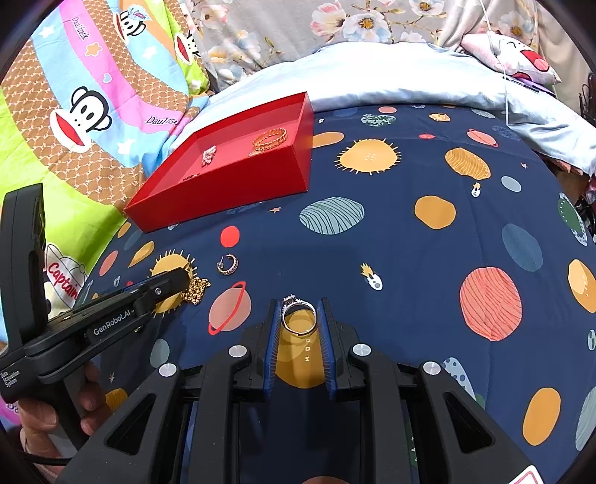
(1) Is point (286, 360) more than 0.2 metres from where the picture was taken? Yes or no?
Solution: No.
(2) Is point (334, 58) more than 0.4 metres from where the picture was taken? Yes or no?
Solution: Yes.
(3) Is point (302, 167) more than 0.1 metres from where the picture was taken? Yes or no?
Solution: Yes.
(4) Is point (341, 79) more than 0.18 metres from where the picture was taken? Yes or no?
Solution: Yes.
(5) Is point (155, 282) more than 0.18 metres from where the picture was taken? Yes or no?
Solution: No.
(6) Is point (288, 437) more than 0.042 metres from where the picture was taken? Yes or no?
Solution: Yes.
